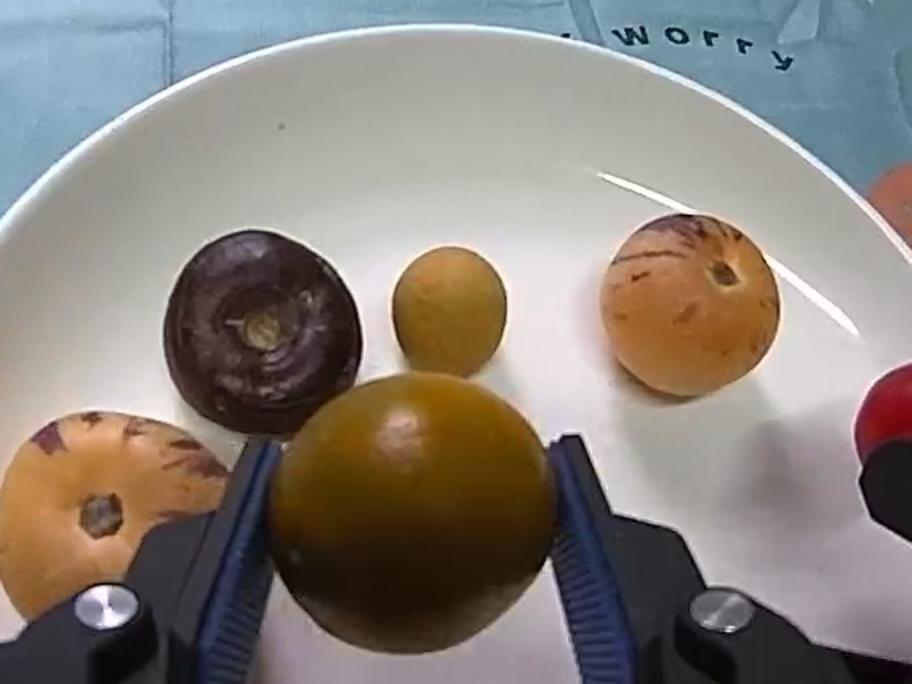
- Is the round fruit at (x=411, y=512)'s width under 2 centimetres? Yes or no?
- No.
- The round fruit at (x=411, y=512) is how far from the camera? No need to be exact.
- 10 centimetres.
